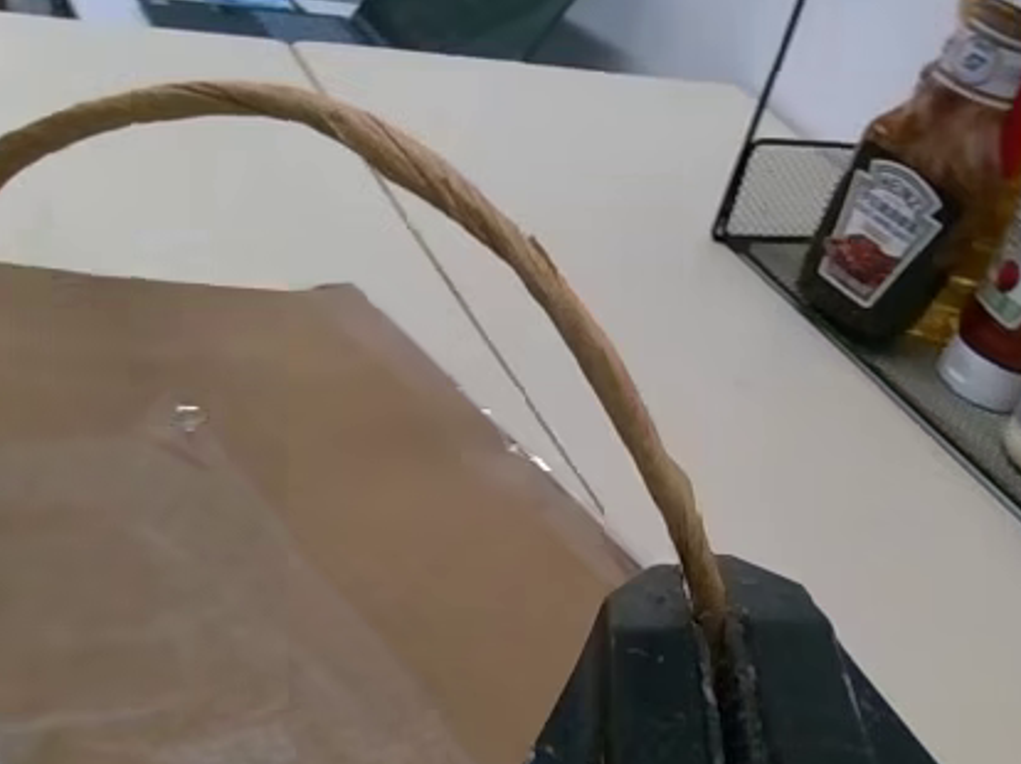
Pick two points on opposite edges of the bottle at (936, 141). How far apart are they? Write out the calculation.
Physical size ≈ 6.5 cm
Edge pixels: (889, 112), (1002, 182)
Apparent size = √((1002 − 889)² + (182 − 112)²) = 133 px
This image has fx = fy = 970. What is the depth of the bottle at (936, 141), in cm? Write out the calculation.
Depth = focal length × physical size ÷ apparent size = 970 × 6.5 ÷ 133 = 47.4 cm
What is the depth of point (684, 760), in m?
0.065
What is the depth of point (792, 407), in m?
0.465
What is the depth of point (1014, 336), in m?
0.487
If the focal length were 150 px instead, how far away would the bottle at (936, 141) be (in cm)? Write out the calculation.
Depth = focal length × physical size ÷ apparent size = 150 × 6.5 ÷ 133 = 7.3 cm
